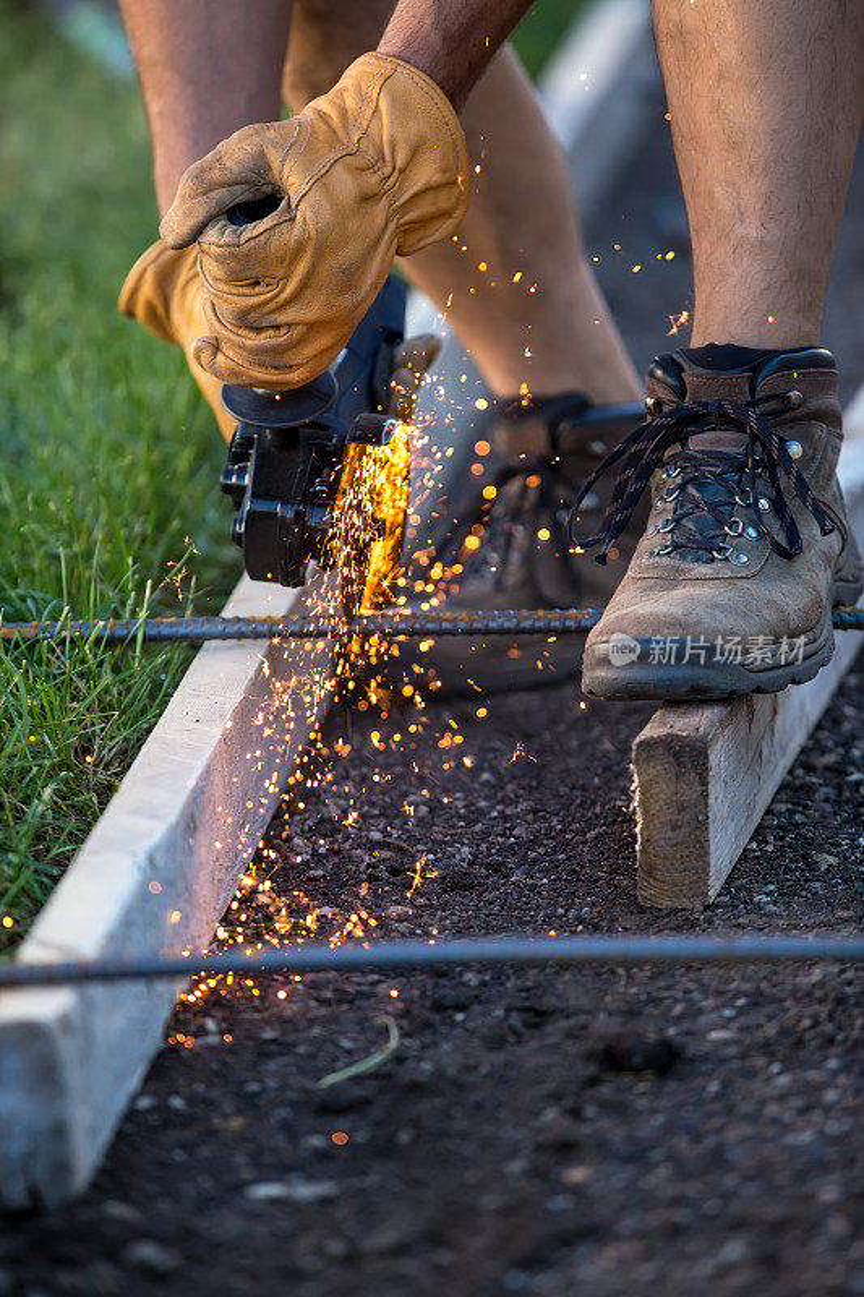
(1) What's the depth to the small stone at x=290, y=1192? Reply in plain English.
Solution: About 0.887 metres from the camera.
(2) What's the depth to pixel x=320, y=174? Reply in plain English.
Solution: About 1.066 metres from the camera.
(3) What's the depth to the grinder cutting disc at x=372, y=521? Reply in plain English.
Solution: About 1.237 metres from the camera.
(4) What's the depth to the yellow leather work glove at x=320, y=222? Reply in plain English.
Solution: About 1.068 metres from the camera.
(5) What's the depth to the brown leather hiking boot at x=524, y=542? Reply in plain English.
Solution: About 1.411 metres from the camera.
